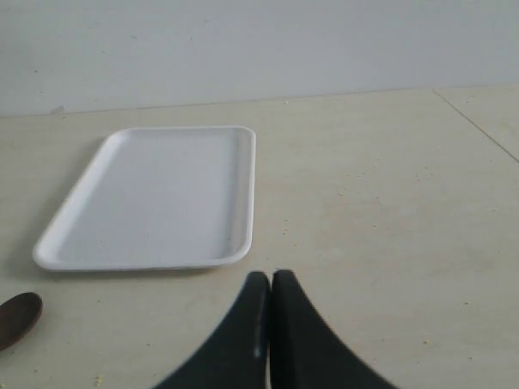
Could you tell me how far to the left or right the wooden spoon is from the fingers?
A. 187 mm to the right
B. 187 mm to the left
B
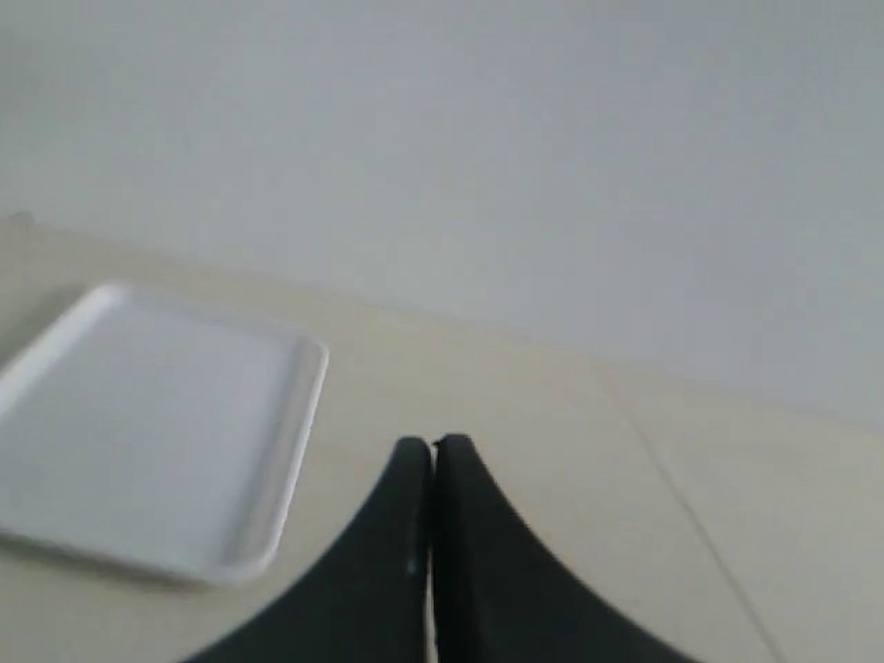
Could you tell me how far to the left or right the white tray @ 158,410 is from the fingers?
A. 184 mm to the right
B. 184 mm to the left
B
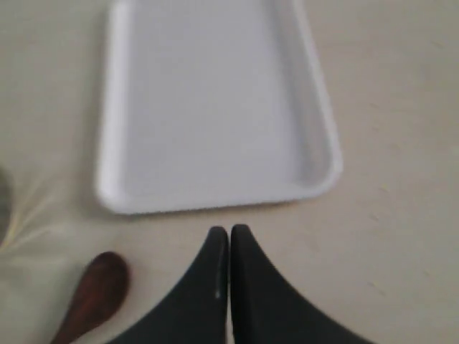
Could you tell me how far to the left or right the wooden spoon @ 101,293 is from the fingers?
A. 85 mm to the right
B. 85 mm to the left
B
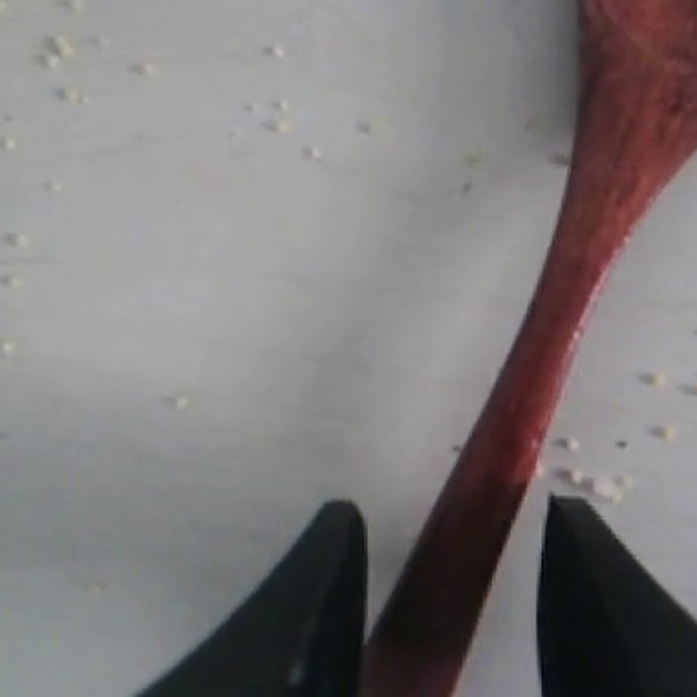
Could you tell me how far to the left or right the wooden spoon is from the fingers?
A. 34 mm to the right
B. 34 mm to the left
A
